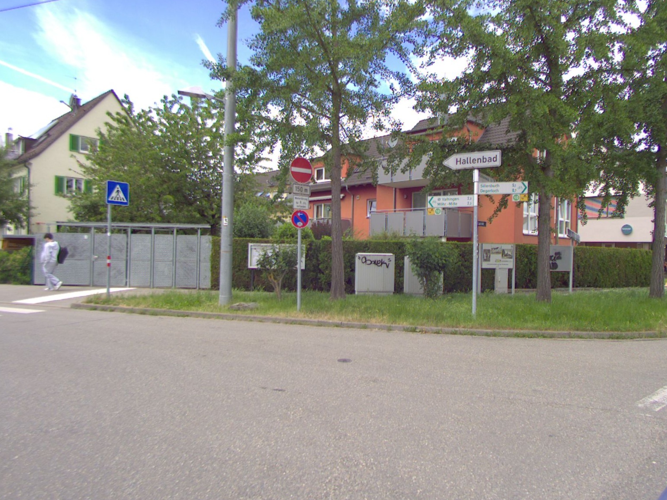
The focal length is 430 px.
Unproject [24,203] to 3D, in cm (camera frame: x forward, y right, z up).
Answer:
(2588, -1782, 258)

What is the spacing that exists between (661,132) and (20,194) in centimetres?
3047

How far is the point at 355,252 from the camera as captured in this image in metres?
15.3

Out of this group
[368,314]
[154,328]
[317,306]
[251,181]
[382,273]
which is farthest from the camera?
[251,181]

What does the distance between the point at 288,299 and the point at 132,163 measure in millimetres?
11914

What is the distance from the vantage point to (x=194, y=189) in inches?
809

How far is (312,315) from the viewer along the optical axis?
9.33m

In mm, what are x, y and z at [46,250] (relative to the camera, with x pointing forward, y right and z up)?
(14380, -9230, -1)

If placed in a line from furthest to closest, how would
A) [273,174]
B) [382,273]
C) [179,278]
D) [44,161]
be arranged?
[44,161]
[179,278]
[382,273]
[273,174]

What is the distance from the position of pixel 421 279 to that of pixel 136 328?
679 centimetres

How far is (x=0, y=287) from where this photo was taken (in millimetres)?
15019

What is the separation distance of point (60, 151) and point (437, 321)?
2943 cm

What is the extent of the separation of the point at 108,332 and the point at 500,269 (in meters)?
13.4

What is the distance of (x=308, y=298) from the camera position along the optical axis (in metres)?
11.0

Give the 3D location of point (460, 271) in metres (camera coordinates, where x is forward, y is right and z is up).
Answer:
(15.95, 4.77, -0.78)

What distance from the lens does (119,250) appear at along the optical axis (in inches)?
617

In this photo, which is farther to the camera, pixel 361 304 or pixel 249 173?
pixel 249 173

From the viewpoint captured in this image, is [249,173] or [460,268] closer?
[460,268]

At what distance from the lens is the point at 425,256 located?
10986 mm

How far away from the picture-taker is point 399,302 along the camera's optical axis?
1008cm

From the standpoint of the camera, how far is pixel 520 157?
9969 mm

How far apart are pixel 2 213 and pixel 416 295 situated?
89.1ft

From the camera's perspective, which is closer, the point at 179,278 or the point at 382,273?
the point at 382,273
